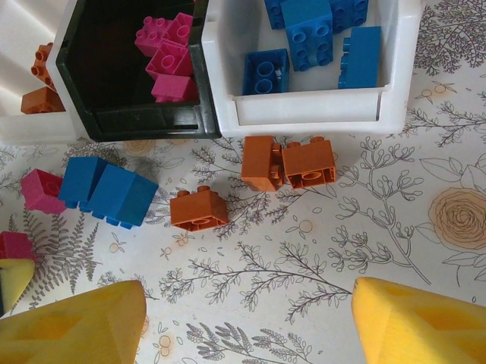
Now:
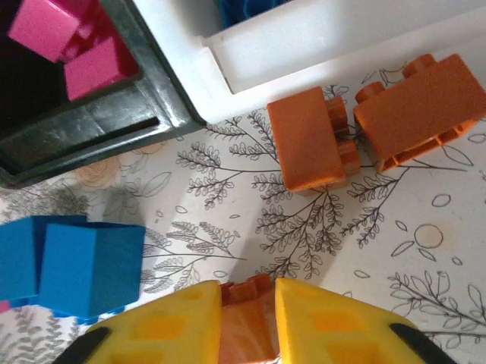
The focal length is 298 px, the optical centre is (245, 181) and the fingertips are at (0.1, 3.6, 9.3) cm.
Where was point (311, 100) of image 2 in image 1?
[266, 140]
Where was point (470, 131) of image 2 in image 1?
[339, 180]
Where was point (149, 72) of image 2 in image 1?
[202, 103]
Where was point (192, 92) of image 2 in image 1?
[219, 119]
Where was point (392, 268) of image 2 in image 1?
[283, 238]
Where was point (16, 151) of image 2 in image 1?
[109, 120]
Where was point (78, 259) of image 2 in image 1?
[120, 187]
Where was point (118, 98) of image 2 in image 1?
[181, 109]
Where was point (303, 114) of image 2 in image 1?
[260, 146]
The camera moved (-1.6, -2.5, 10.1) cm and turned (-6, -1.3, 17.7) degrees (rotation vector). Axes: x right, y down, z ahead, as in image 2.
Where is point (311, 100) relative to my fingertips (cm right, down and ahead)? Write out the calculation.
In image 1: (266, 140)
Lens distortion: small
Without the rotation = (266, 140) rotated by (6, 1.3, -17.7) degrees = (255, 102)
Shift in x = 255 - 311 = -56 px
Pixels from centre = 255 - 245 = 10 px
Depth = (focal length * move right - pixels from centre * move ahead) / shift = (298 * (-1.6) - 10 * 10.1) / (-56) = (-476.8 - 101) / (-56) = -577.8 / (-56) = 10.3 cm
Right of the camera = (x - centre x) * depth / focal length = (311 - 245) * 10.3 / 298 = 2.3 cm
Down from the camera = (y - centre y) * depth / focal length = (100 - 181) * 10.3 / 298 = -2.8 cm
Offset = (right, down, depth) - fingertips = (2.3, -2.8, 10.3) - (0.1, 3.6, 9.3) = (2.2, -6.4, 1.0) cm
Between the fingers? no
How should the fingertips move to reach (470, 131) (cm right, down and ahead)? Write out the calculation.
In image 1: (339, 180)
Lens distortion: small
Without the rotation = (339, 180) rotated by (6, 1.3, -17.7) degrees = (338, 119)
Shift in x = 338 - 470 = -132 px
Pixels from centre = 338 - 245 = 93 px
Depth = (focal length * move right - pixels from centre * move ahead) / shift = (298 * (-1.6) - 93 * 10.1) / (-132) = (-476.8 - 939.3) / (-132) = -1416.1 / (-132) = 10.7 cm
Right of the camera ≈ 8.2 cm
Down from the camera ≈ -1.9 cm
Offset = (right, down, depth) - fingertips = (8.2, -1.9, 10.7) - (0.1, 3.6, 9.3) = (8.1, -5.5, 1.4) cm
Between the fingers? no
